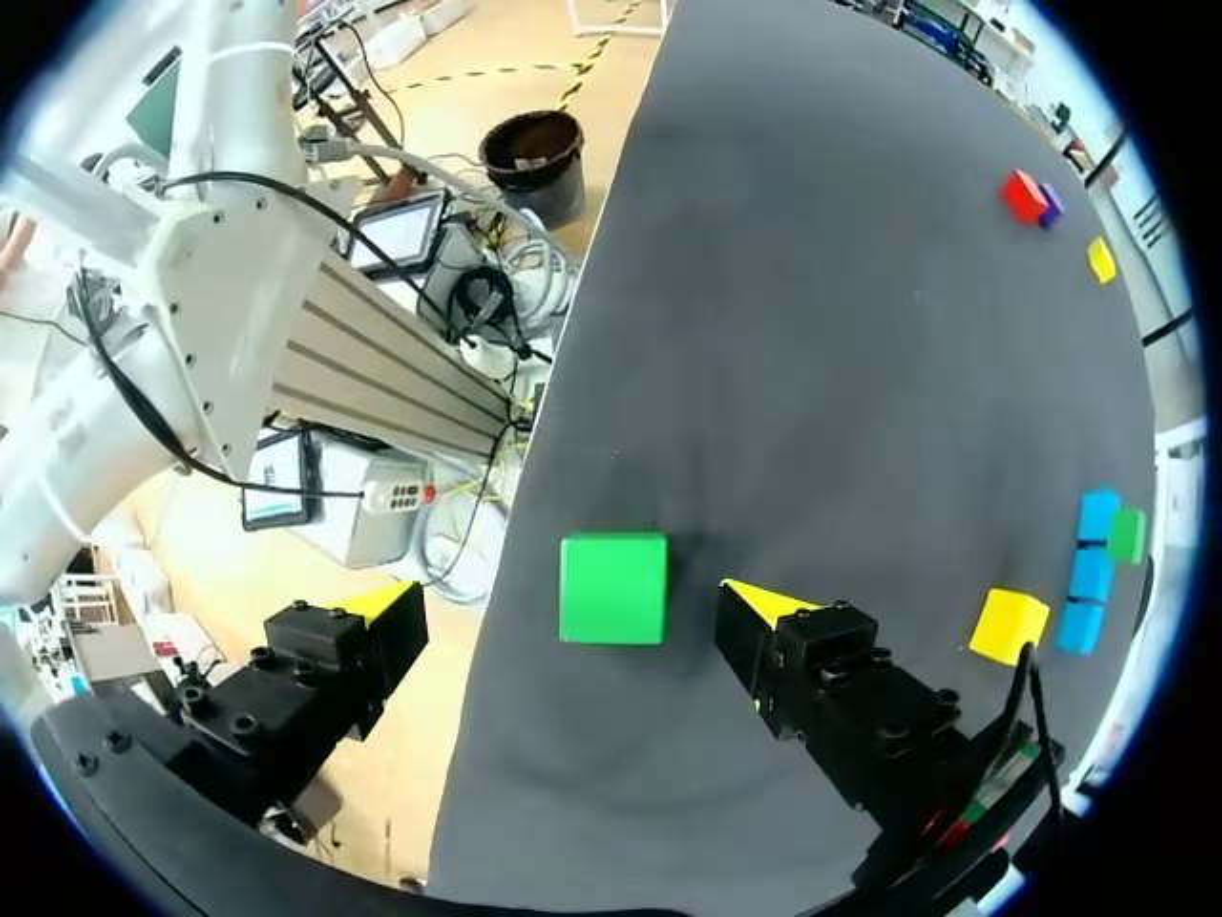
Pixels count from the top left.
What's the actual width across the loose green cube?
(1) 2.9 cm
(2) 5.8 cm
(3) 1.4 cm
(1)

